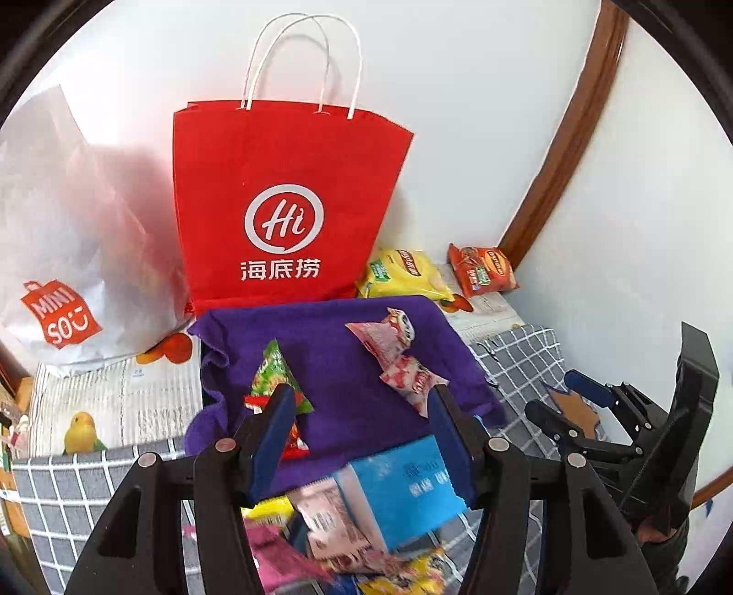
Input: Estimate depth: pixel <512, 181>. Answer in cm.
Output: ~50 cm.
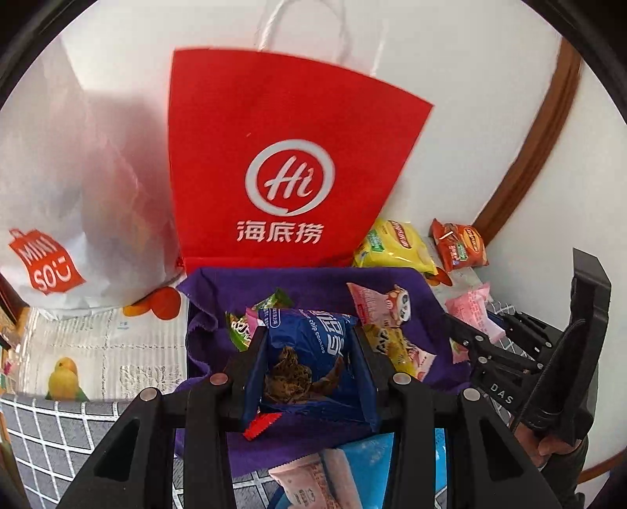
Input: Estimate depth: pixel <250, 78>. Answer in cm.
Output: ~13 cm.
